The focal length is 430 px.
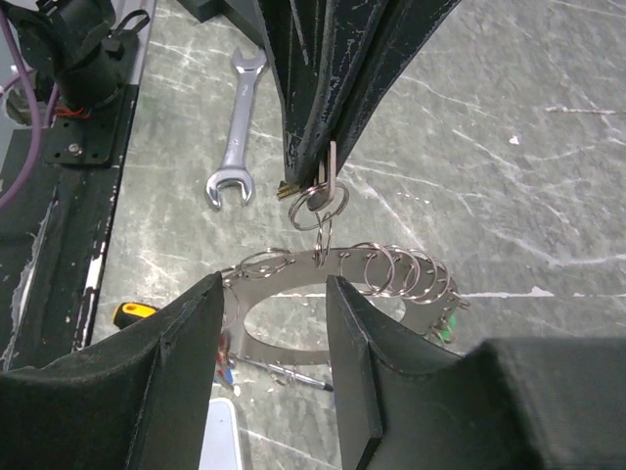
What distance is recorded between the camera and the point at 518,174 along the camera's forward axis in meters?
0.47

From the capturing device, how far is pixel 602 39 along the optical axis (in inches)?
22.25

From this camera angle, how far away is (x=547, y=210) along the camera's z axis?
45.4cm

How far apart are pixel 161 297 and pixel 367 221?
214 mm

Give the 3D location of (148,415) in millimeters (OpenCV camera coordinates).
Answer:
(-27, 30, 68)

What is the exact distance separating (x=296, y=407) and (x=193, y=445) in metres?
0.28

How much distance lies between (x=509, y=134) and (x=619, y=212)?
0.14 m

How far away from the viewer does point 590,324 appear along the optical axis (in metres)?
0.41

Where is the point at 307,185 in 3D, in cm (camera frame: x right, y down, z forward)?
(-0.2, -1.7, 14.8)

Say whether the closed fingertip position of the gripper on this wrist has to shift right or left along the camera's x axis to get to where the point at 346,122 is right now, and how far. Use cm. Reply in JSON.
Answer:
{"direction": "right", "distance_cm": 2.4}

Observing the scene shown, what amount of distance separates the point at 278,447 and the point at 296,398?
0.136 ft

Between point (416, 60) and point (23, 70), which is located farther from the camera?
point (416, 60)

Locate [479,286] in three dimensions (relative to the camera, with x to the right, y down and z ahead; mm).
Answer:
(159, 49, 414)

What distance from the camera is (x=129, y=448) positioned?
62 millimetres

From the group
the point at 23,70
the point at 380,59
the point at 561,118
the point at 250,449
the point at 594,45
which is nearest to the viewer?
the point at 380,59

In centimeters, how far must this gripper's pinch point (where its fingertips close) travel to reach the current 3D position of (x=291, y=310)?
25.0

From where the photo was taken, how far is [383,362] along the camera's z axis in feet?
0.24

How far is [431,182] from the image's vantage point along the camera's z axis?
46.0 centimetres

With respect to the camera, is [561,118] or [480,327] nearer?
[480,327]

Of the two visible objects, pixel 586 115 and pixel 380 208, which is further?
pixel 586 115

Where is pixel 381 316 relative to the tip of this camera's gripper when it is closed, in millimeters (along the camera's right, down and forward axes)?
(30, 1, -46)

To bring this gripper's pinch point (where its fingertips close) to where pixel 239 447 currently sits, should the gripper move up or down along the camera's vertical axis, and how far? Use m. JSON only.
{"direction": "down", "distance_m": 0.147}

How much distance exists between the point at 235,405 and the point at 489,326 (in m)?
0.24

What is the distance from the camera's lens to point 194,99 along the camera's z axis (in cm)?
48.9

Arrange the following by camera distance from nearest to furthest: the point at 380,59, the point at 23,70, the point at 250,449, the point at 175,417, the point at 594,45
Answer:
the point at 175,417 → the point at 380,59 → the point at 250,449 → the point at 23,70 → the point at 594,45

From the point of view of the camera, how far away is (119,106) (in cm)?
46.7

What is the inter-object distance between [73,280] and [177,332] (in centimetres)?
36.2
